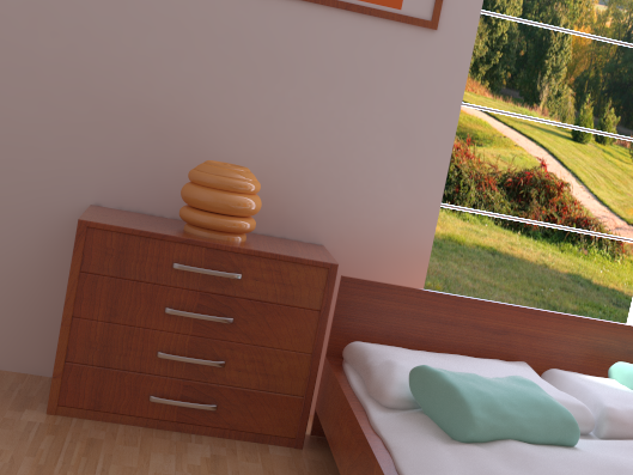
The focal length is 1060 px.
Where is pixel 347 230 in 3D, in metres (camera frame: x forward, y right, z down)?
(3.78, 0.11, -0.03)

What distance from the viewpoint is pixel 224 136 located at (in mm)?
3687

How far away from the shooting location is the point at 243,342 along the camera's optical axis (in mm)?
3382

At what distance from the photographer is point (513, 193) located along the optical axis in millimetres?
5988

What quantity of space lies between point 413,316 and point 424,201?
1.48 ft

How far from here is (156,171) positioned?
3678 millimetres

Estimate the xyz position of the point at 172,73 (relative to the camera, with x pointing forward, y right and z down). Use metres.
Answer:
(3.64, -0.48, -0.55)

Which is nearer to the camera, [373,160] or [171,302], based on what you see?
[171,302]

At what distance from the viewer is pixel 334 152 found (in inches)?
147

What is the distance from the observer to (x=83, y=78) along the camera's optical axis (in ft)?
11.8

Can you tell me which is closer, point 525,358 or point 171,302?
point 171,302

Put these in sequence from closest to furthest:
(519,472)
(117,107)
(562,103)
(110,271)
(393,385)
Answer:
(519,472)
(393,385)
(110,271)
(117,107)
(562,103)

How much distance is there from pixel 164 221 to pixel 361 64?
2.87ft

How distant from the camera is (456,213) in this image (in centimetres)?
597

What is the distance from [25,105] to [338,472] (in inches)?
62.6

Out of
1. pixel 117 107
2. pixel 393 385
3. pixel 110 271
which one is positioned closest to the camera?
pixel 393 385

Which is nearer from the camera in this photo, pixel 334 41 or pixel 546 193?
pixel 334 41

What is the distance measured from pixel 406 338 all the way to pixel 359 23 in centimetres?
110

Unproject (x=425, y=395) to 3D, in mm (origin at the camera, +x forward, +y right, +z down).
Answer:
(2895, 299, 434)

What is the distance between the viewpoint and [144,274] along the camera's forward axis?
10.9 feet

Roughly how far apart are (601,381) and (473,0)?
1.39m

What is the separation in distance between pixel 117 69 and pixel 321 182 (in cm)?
79

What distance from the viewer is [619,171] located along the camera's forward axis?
5.99 metres
